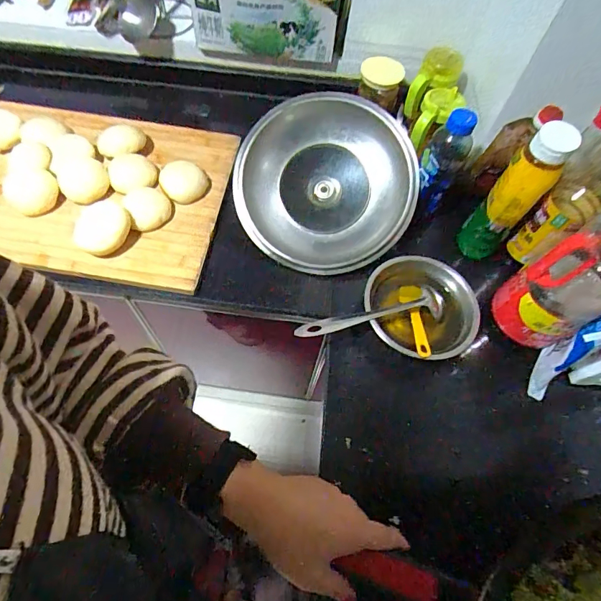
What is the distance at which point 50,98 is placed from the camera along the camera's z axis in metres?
0.94

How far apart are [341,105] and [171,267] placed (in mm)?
385

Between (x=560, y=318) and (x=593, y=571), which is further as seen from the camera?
(x=560, y=318)

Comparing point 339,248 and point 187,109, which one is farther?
point 187,109

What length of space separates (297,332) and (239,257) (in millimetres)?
190

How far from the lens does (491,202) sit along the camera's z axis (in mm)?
632

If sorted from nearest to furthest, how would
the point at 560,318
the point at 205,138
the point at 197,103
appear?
1. the point at 560,318
2. the point at 205,138
3. the point at 197,103

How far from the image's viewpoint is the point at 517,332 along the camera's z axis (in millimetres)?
626

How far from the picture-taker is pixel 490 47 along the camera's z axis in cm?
95.1

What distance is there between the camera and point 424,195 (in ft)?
2.26

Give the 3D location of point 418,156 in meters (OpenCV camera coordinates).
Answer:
(0.195, -0.240, 0.687)

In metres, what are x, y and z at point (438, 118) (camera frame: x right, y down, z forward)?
(0.224, -0.296, 0.672)

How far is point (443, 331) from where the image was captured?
0.62 metres

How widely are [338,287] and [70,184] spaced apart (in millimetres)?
491

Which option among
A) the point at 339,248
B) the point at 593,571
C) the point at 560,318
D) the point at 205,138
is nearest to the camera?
the point at 593,571

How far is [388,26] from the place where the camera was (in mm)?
776

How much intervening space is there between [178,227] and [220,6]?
40.2cm

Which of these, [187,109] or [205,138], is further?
[187,109]

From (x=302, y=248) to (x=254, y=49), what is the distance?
426mm

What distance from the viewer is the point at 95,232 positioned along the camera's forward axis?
0.65m

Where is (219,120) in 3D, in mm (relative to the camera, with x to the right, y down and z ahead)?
(-194, -430, 963)

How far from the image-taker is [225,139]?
780 millimetres

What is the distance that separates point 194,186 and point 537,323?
0.58 metres
